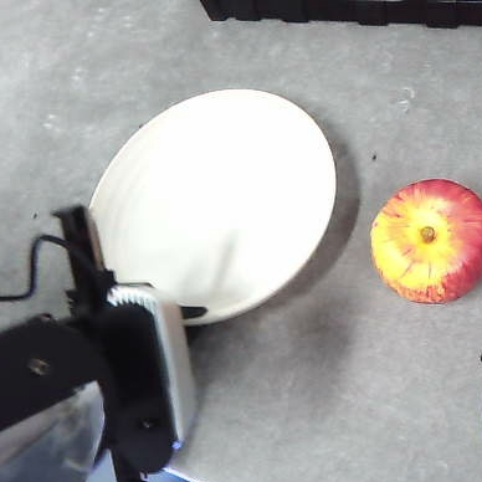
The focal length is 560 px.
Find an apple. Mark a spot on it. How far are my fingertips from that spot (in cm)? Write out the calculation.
Where the fingertips would meet: at (297, 404), depth ≈ 13.4 cm
Apple: at (432, 239), depth ≈ 31.3 cm
Forward = object depth - fingertip depth = 31.3 - 13.4 = 17.9 cm
Right of the fingertips ≈ 7.5 cm
Down from the fingertips ≈ -5.8 cm
Total distance = √(forward² + right² + down²) = √(17.9² + 7.5² + (-5.8)²) = 20.3 cm
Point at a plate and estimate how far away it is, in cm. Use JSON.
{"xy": [211, 204], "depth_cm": 44.2}
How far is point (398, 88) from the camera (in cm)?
42.6
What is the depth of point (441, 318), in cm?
35.8
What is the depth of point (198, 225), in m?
0.44
